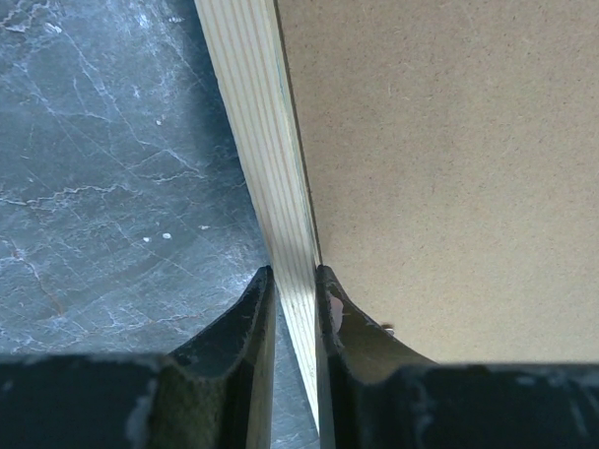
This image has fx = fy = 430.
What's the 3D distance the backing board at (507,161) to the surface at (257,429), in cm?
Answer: 11.7 cm
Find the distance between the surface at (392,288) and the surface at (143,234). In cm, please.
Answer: 10.1 cm
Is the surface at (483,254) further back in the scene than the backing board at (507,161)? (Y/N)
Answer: Y
